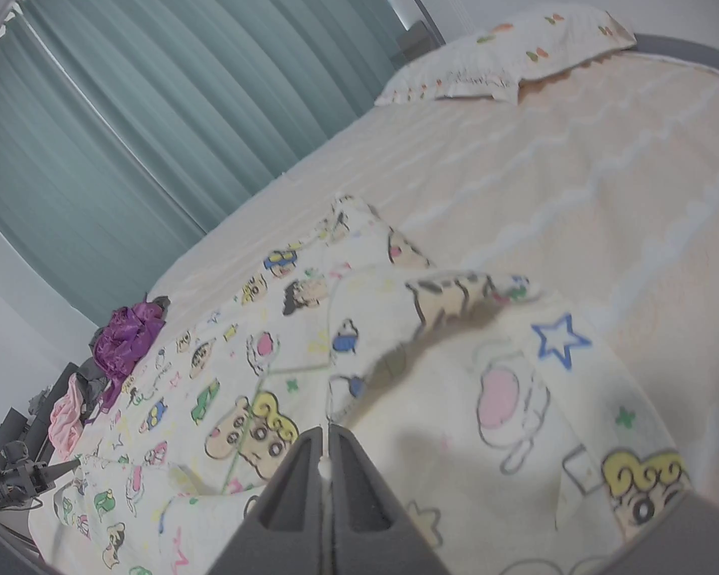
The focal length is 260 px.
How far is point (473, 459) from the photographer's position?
0.089m

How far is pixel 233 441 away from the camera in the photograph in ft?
0.502

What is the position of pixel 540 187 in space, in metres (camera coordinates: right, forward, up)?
(0.137, 0.170, 0.074)

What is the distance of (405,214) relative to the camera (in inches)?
9.67

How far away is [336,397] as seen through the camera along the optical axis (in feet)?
0.396

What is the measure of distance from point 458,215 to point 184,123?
63.23 inches

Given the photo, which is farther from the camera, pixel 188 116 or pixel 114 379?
pixel 188 116

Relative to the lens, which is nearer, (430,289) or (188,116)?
(430,289)

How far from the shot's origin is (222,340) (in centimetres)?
26.5

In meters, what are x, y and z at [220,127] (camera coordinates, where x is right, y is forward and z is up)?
(-0.727, 1.164, 0.892)

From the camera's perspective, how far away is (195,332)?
0.313m

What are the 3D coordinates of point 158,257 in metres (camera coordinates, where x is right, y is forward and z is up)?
(-1.394, 1.486, 0.224)

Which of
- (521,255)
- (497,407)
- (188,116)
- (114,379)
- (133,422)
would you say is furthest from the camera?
(188,116)

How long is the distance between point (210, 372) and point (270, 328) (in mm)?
91

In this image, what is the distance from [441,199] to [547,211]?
0.098 m

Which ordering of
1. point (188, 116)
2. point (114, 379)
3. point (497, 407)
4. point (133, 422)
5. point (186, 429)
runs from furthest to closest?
point (188, 116) → point (114, 379) → point (133, 422) → point (186, 429) → point (497, 407)

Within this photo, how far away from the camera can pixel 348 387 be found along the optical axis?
0.117m

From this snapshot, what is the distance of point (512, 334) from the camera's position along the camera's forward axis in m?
0.116

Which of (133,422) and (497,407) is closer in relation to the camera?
(497,407)

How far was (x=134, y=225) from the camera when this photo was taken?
4.326 feet

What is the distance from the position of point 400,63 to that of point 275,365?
66.00 inches

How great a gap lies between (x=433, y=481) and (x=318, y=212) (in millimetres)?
373

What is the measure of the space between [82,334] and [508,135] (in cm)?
294.7
